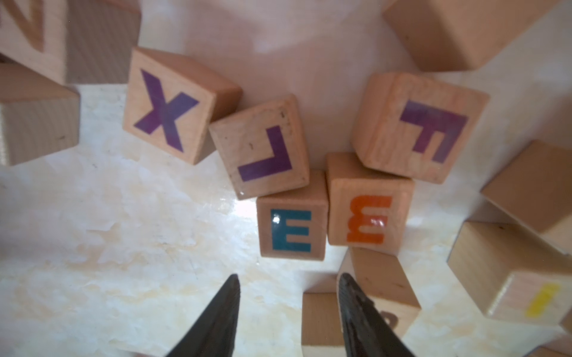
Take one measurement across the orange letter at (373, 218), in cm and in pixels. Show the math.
Real size: about 1.4 cm
Opposite edges: (351, 217), (387, 220)
Size in pixels = sqrt((387 - 351)^2 + (220 - 217)^2) = 36 px
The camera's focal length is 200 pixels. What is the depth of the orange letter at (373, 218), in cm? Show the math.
Depth = focal length * real size / size in pixels = 200 * 1.4 / 36 = 7.8 cm
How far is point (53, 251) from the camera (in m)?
0.151
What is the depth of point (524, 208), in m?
0.081
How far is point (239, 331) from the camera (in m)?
0.164
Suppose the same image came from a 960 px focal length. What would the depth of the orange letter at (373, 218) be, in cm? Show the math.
Depth = focal length * real size / size in pixels = 960 * 1.4 / 36 = 37.3 cm
